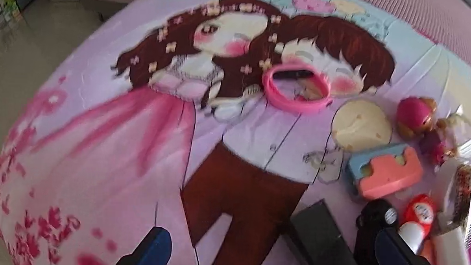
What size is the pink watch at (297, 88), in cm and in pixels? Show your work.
True size: about 6.2 cm
Opposite edges: (263, 89), (330, 88)
Apparent size = sqrt((330 - 263)^2 + (89 - 88)^2) = 67 px
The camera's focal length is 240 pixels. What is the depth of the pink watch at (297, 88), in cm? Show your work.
Depth = focal length * true size / apparent size = 240 * 6.2 / 67 = 22.2 cm
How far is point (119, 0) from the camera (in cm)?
59.2
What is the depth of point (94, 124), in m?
0.187
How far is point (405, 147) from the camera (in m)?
0.191
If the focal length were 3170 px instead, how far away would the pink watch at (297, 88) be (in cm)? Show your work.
Depth = focal length * true size / apparent size = 3170 * 6.2 / 67 = 293.3 cm
